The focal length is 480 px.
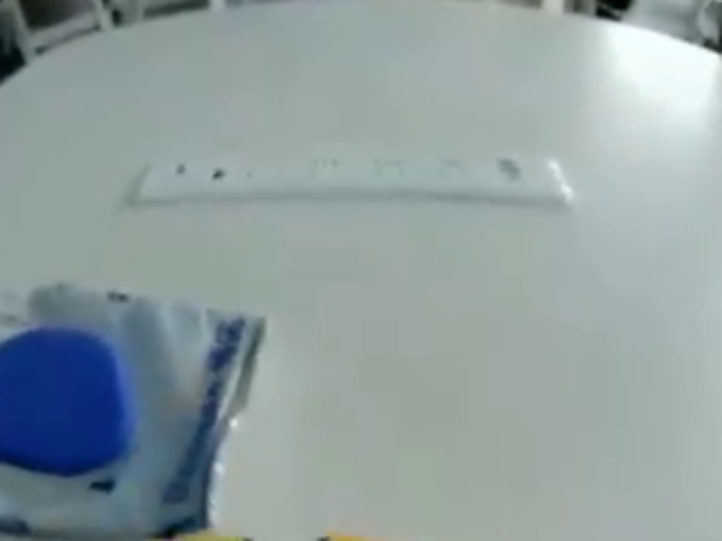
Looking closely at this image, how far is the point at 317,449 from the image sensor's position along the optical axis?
0.18m

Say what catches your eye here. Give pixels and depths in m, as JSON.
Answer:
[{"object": "packet", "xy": [62, 410], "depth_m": 0.170}, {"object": "white power strip", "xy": [349, 179], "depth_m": 0.308}]

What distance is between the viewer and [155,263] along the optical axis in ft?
0.83

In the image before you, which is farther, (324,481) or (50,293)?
(50,293)

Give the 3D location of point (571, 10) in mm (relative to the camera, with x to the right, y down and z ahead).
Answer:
(1599, -1903, 2883)

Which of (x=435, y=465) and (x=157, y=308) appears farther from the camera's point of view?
(x=157, y=308)

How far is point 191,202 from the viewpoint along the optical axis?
0.30 m

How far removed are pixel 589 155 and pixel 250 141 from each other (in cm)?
26.3

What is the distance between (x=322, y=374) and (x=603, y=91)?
0.44 metres

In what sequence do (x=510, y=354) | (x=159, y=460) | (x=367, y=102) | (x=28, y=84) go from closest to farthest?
(x=159, y=460)
(x=510, y=354)
(x=367, y=102)
(x=28, y=84)

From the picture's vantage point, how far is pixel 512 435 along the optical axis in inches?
7.12

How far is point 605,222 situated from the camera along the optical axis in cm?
28.0

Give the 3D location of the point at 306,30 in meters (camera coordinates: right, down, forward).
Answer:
(-0.058, -0.316, 0.571)

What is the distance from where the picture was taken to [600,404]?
0.19m

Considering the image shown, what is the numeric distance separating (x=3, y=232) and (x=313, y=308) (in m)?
0.26

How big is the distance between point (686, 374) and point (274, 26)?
0.62 meters

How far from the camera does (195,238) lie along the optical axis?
0.27m

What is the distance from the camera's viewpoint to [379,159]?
12.82 inches
